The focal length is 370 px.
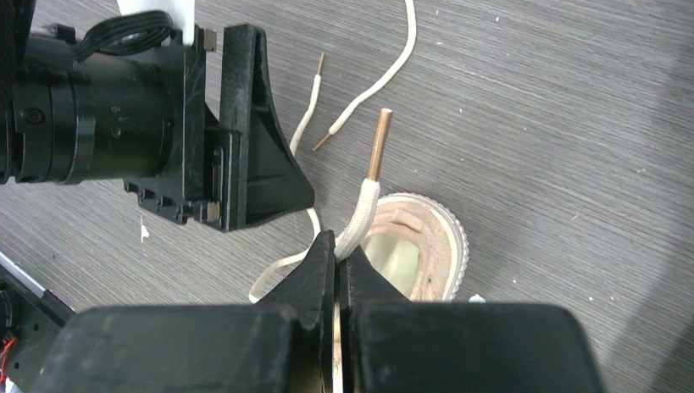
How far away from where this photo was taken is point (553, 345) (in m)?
0.033

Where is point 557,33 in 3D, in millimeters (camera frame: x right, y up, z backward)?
(143, 111, -248)

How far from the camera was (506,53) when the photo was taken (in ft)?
0.839

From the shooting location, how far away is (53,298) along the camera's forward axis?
1.117 feet

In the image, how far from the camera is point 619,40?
0.778 ft

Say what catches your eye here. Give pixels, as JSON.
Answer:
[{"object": "cream lace", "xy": [361, 208]}]

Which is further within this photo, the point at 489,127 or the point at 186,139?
the point at 489,127

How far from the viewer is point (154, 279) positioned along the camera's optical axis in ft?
1.030

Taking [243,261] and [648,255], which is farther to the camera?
[243,261]

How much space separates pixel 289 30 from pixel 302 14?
0.017 meters

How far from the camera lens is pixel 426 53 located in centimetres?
27.1

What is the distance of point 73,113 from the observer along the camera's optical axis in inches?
5.39

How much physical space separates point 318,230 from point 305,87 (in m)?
0.115

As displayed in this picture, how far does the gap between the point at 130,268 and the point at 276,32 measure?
241 mm

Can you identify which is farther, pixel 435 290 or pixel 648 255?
pixel 648 255

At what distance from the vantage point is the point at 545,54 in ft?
0.816

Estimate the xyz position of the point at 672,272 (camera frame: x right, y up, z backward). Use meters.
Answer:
(0.195, -0.045, -0.217)

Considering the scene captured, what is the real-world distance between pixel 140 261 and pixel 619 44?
0.400 m
